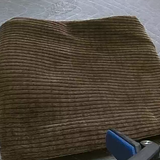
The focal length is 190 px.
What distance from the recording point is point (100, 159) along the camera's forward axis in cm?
24.6

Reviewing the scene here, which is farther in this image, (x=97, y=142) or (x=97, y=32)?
(x=97, y=32)

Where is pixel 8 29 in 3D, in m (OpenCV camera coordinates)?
(-0.108, -0.079, 0.271)

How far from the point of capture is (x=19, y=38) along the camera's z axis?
26.5 centimetres

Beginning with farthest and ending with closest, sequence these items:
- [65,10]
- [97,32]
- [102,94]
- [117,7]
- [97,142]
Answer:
[117,7] → [65,10] → [97,32] → [102,94] → [97,142]

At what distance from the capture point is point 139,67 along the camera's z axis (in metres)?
0.328

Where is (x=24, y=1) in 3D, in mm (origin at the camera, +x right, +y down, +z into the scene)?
(-146, -218, 477)

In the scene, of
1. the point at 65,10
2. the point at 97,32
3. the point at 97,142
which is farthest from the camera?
the point at 65,10

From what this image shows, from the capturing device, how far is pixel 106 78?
28.9 centimetres

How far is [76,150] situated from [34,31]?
186mm

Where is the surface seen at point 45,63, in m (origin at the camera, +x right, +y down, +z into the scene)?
(-0.048, -0.022, 0.259)

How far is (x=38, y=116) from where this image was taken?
21.8cm

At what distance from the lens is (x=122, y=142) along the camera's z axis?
109 millimetres

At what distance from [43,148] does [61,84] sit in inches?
3.43

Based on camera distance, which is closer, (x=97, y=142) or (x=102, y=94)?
(x=97, y=142)

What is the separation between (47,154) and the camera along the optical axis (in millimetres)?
206

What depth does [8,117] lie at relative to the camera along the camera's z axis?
0.671ft

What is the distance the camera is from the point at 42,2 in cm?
49.2

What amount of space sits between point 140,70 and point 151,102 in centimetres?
6.4

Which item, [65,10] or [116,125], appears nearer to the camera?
[116,125]

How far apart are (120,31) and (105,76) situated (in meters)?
0.105

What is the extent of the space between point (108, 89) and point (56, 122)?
0.096 meters

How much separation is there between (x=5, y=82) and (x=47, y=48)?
3.53 inches
